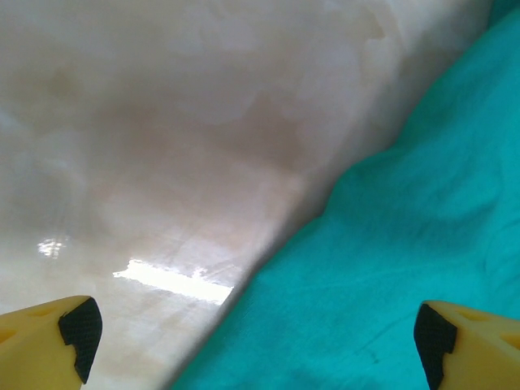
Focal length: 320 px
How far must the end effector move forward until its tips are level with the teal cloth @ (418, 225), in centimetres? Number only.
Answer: 5.0
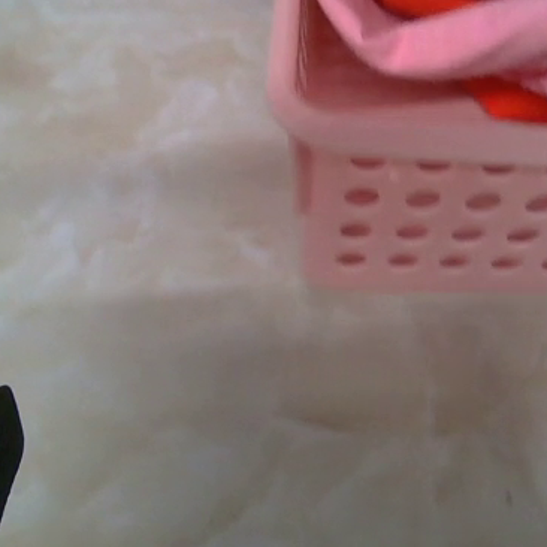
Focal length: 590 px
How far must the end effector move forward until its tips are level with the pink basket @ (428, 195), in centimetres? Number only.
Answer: 5.7
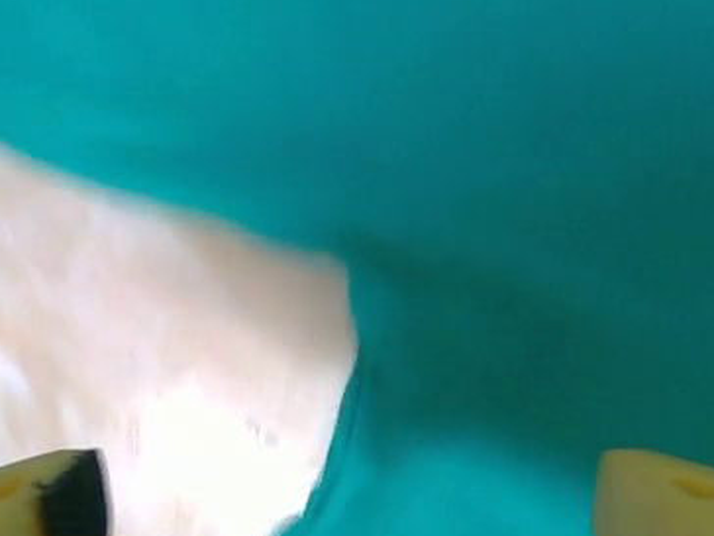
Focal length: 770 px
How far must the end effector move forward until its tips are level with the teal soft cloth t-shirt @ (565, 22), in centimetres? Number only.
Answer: 6.8
